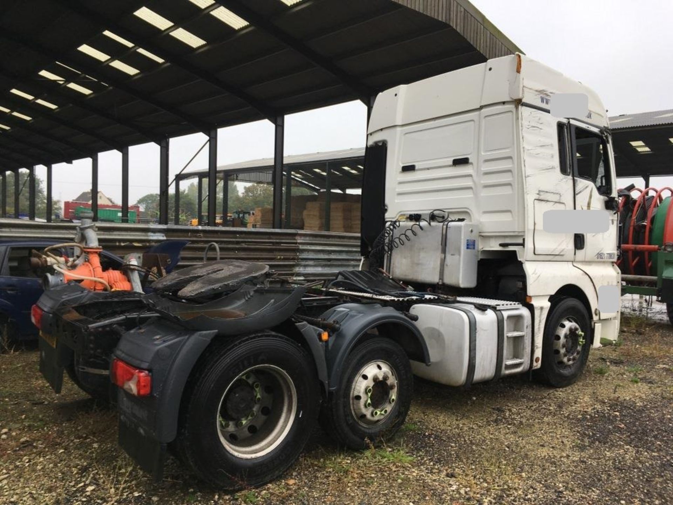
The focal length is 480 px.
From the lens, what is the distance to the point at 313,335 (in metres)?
3.11

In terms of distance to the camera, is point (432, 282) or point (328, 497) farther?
point (432, 282)

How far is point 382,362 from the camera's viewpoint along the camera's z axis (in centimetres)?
351

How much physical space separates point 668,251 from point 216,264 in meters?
8.01

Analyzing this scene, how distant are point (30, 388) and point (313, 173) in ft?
66.4

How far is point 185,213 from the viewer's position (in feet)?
192

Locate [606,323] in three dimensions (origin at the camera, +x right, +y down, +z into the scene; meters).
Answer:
(3.07, 0.81, 5.46)

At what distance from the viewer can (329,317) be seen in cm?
352

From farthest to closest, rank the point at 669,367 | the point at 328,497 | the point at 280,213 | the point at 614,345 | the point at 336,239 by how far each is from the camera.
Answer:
the point at 280,213, the point at 336,239, the point at 614,345, the point at 669,367, the point at 328,497

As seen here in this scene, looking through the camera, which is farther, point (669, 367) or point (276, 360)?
point (669, 367)

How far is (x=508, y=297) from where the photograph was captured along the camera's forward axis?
15.8 ft

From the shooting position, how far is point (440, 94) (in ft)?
16.5

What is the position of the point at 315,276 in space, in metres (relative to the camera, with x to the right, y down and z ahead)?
(-0.43, 0.49, 9.73)

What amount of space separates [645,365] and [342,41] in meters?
7.33

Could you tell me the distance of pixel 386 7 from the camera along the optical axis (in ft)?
26.2

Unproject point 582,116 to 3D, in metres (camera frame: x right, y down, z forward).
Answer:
(2.58, -1.42, 5.04)

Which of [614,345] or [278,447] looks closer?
[278,447]

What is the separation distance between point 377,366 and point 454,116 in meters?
2.80

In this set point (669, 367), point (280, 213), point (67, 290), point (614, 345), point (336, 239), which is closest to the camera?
point (67, 290)

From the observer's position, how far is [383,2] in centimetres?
783

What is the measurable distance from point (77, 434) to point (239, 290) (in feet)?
6.01

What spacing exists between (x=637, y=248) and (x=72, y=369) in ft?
29.4

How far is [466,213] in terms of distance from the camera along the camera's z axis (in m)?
4.84
